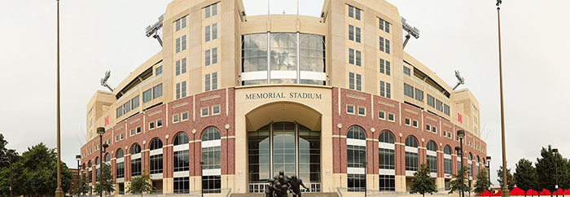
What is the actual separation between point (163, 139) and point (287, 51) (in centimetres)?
1957

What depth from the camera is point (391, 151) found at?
73250 millimetres

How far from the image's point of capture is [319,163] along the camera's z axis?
73500 millimetres

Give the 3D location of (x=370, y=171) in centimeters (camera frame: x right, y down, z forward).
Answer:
(1052, 893, 7006)

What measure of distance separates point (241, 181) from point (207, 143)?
21.0 ft

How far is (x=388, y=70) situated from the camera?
76.9 meters

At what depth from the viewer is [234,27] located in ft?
230

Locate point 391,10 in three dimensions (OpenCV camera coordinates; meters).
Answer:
(14.72, -12.24, 79.25)

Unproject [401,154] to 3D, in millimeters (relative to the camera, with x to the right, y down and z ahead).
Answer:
(15037, 7228, 74125)

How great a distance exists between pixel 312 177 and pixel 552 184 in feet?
101

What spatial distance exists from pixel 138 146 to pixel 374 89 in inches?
1318

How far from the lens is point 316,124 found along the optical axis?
71.7m

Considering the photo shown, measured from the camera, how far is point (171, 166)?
71938mm

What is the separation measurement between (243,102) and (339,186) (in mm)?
15010

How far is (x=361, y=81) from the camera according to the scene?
72.7 metres

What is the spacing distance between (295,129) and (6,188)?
41.5 meters

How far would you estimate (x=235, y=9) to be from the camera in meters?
70.6

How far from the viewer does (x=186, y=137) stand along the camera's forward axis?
71.1 metres
